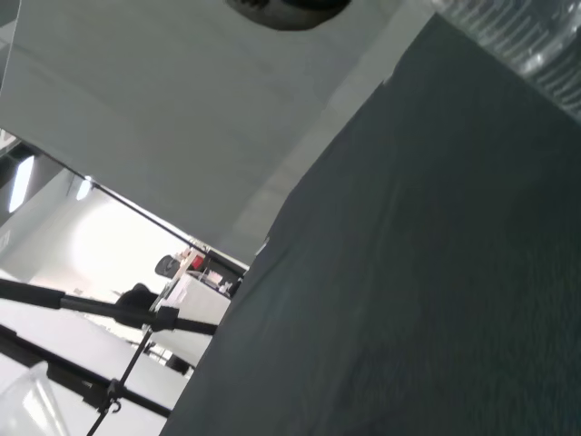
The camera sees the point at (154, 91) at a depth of 7 ft.
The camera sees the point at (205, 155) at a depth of 7 ft.
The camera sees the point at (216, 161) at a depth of 7 ft.
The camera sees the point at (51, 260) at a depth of 24 ft.
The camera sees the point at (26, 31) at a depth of 7 ft.
